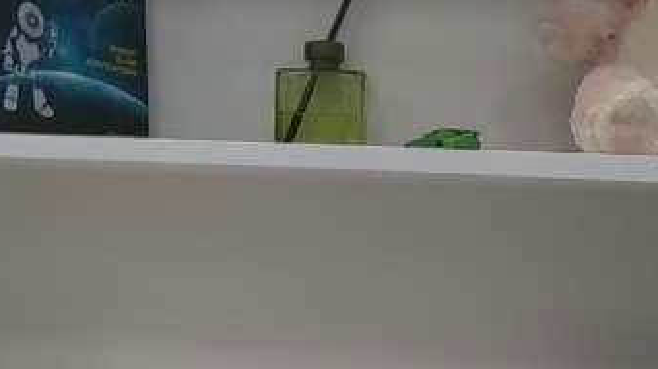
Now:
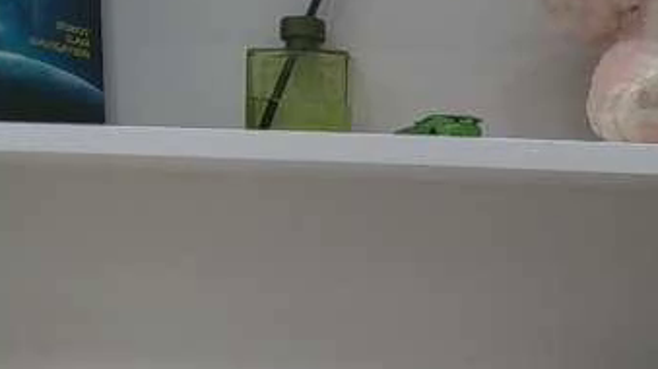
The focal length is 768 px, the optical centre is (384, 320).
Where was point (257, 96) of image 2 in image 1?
[283, 110]
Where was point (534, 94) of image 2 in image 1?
[527, 108]
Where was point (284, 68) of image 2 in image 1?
[307, 86]
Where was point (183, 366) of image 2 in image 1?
[216, 348]
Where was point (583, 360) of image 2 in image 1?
[570, 342]
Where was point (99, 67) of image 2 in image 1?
[145, 83]
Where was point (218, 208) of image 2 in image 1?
[248, 208]
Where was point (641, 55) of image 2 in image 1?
[614, 80]
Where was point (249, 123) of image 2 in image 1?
[276, 134]
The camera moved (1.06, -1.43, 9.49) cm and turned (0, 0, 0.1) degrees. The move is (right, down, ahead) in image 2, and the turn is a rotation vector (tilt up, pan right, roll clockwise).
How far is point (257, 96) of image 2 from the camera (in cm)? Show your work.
In image 1: (283, 110)
Lens distortion: small
Corrected for the turn = (283, 110) rotated by (0, 0, -0.1) degrees = (283, 110)
Disparity in x = 283 - 257 = 26 px
Pixels from centre = 283 - 384 = -101 px
Depth = (focal length * move right - pixels from centre * move ahead) / disparity = (768 * 1.06 - (-101) * 9.49) / 26 = (814.08 - (-958.49)) / 26 = 1772.57 / 26 = 68.2 cm
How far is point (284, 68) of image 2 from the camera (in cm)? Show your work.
In image 1: (307, 86)
Lens distortion: small
Corrected for the turn = (307, 86) rotated by (0, 0, -0.1) degrees = (307, 86)
Disparity in x = 307 - 284 = 23 px
Pixels from centre = 307 - 384 = -77 px
Depth = (focal length * move right - pixels from centre * move ahead) / disparity = (768 * 1.06 - (-77) * 9.49) / 23 = (814.08 - (-730.73)) / 23 = 1544.81 / 23 = 67.2 cm
